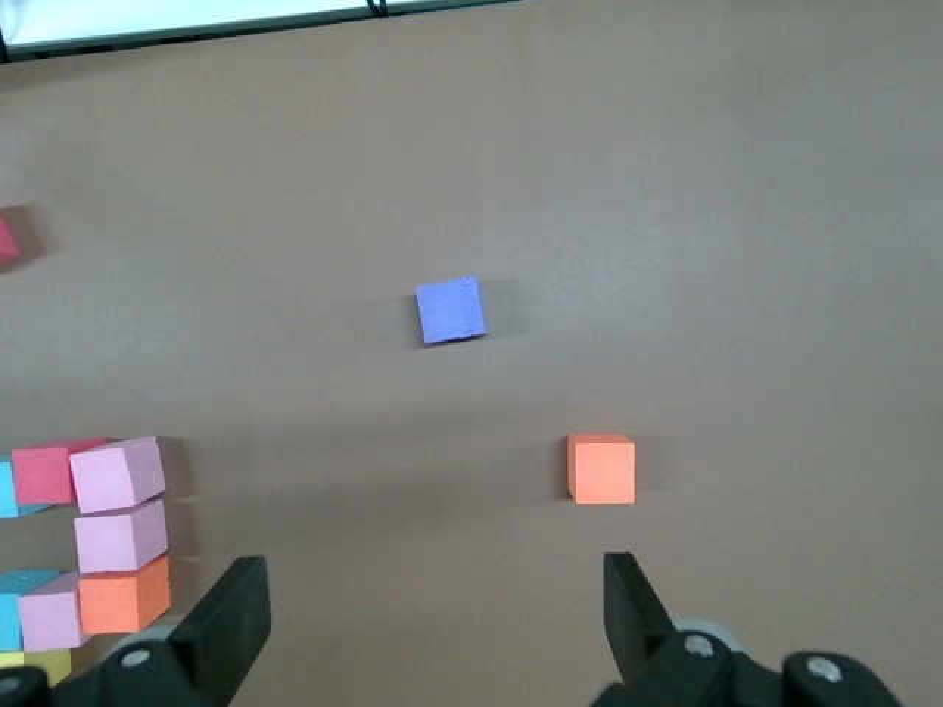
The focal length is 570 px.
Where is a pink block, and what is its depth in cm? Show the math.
Pixel: (118, 475)
Opposite edges: (112, 443), (124, 507)
Size in the image = sqrt((124 - 112)**2 + (507 - 443)**2) = 65 px
Real size ~ 6.8 cm
Distance from the camera = focal length * real size / size in the image = 570 * 6.8 / 65 = 59.6 cm
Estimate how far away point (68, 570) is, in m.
0.656
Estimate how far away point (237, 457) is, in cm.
64.5
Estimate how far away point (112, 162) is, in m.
0.637
